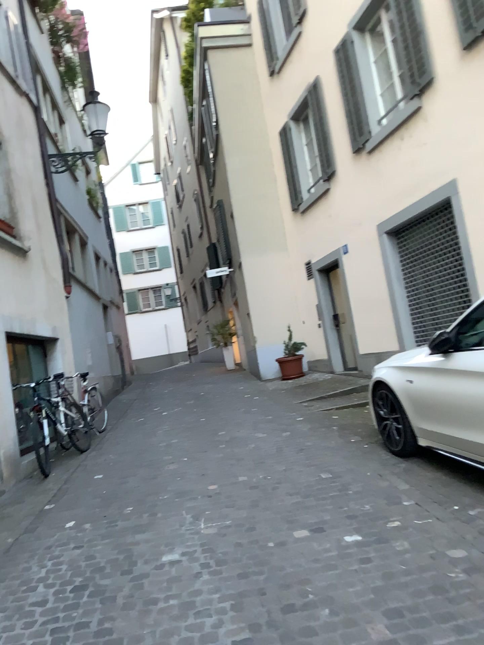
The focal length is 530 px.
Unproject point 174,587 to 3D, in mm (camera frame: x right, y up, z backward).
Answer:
(-355, -1440, -2830)

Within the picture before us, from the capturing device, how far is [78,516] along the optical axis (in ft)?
13.6

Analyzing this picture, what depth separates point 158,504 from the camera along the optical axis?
13.8 feet

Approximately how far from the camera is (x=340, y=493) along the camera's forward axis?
3.87 m

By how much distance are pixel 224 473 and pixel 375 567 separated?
219cm

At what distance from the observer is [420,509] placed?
134 inches

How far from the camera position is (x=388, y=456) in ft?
15.0

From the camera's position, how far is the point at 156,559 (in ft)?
10.5

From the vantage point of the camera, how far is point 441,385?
364 cm

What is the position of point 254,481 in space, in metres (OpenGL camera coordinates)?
(0.11, -1.38, -4.45)

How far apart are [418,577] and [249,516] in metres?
1.35

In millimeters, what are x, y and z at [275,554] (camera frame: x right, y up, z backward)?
(194, -1364, -3047)

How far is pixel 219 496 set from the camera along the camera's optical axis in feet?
13.7

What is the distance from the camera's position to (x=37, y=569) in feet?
10.8
